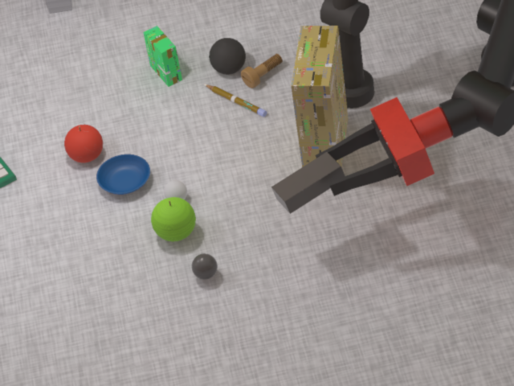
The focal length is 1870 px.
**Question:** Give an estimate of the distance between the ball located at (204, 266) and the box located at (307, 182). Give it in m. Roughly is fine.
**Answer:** 0.2m

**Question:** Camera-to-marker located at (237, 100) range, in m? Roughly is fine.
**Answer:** 3.3m

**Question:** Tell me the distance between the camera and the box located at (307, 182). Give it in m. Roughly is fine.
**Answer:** 3.0m

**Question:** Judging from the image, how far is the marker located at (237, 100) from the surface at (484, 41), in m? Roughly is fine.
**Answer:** 0.5m

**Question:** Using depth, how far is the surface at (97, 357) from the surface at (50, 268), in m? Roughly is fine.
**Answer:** 0.2m

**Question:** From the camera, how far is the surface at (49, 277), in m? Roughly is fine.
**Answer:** 3.1m

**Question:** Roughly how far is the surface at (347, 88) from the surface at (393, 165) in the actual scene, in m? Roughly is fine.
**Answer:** 0.4m

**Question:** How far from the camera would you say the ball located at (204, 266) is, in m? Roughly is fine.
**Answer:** 3.0m

